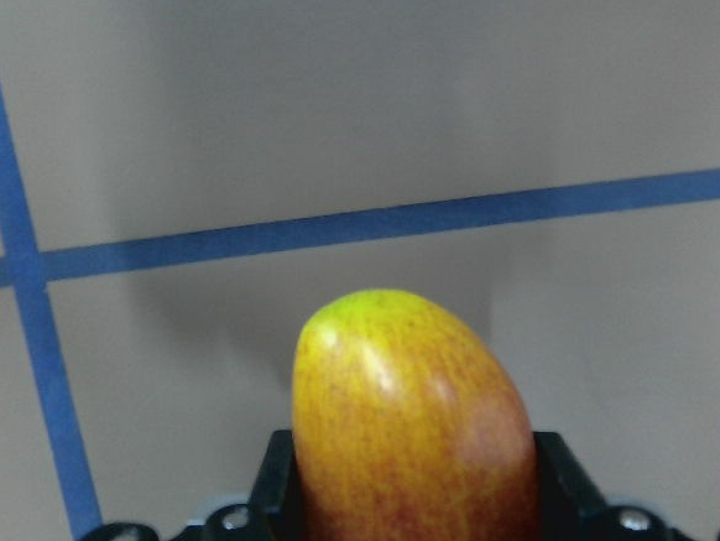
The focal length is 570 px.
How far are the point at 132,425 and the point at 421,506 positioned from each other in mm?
110

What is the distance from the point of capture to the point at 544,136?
180 mm

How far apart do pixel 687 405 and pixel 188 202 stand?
0.593 feet

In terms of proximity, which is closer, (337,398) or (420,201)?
(337,398)

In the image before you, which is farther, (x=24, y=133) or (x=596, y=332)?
(x=596, y=332)

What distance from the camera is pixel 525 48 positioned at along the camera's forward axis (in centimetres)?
17.5

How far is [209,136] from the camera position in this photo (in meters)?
0.174

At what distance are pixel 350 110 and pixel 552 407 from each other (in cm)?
11.9

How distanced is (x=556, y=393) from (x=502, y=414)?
0.073 metres

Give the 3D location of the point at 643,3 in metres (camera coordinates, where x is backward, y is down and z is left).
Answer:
(-0.175, -0.081, -0.086)

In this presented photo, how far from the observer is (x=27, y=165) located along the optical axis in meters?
0.171

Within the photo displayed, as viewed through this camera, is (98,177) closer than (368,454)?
No

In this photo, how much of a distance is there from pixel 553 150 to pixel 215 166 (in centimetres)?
10.5

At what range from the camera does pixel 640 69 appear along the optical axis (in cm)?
17.9

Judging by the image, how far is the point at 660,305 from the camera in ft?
0.629

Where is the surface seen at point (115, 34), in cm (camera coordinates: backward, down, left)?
(-16.7, -6.9, 7.1)

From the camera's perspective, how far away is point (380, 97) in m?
0.175

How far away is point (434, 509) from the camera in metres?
0.119

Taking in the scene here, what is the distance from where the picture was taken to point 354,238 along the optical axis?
18.2 centimetres

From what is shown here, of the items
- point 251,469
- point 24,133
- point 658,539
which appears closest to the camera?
point 658,539

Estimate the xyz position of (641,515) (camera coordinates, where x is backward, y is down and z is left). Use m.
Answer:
(-0.108, 0.047, -0.053)

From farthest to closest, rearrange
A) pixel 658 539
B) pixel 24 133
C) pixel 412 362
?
pixel 24 133, pixel 412 362, pixel 658 539

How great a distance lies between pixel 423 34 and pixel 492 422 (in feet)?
0.376
